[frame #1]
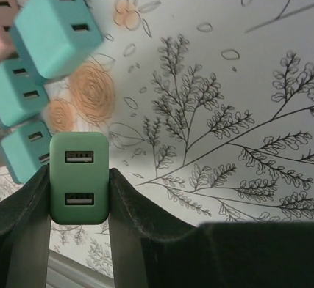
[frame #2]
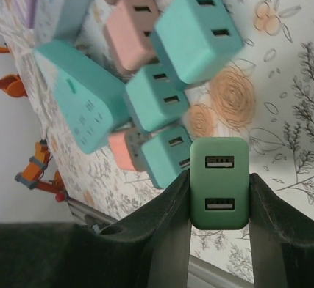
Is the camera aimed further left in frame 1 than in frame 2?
no

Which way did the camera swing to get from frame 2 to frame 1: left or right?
right

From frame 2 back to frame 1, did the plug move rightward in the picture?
no

